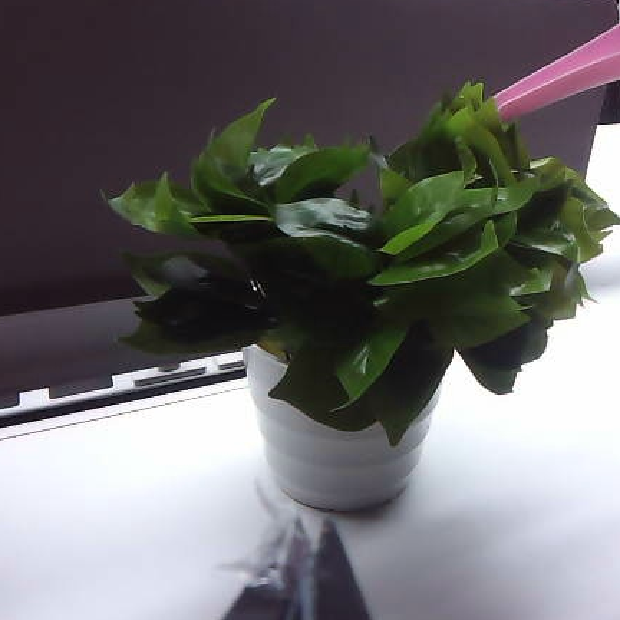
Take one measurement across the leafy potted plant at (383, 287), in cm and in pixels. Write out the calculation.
Actual size: about 20.6 cm
Opposite edges: (219, 134), (494, 391)
Size in the image = sqrt((494 - 219)^2 + (391 - 134)^2) = 376 px
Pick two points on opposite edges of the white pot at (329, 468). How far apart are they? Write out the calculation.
Actual size: about 12.0 cm
Opposite edges: (259, 420), (418, 458)
Size in the image = sqrt((418 - 259)^2 + (458 - 420)^2) = 163 px
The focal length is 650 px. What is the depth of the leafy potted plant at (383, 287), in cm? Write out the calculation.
Depth = focal length * actual size / size in the image = 650 * 20.6 / 376 = 35.6 cm
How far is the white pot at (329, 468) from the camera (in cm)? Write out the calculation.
Depth = focal length * actual size / size in the image = 650 * 12.0 / 163 = 47.9 cm
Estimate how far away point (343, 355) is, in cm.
32.4
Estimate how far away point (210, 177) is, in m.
0.34
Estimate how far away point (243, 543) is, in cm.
44.7
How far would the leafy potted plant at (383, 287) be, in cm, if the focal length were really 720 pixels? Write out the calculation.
Depth = focal length * actual size / size in the image = 720 * 20.6 / 376 = 39.4 cm
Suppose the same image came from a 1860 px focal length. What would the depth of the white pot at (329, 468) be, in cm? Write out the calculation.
Depth = focal length * actual size / size in the image = 1860 * 12.0 / 163 = 136.9 cm
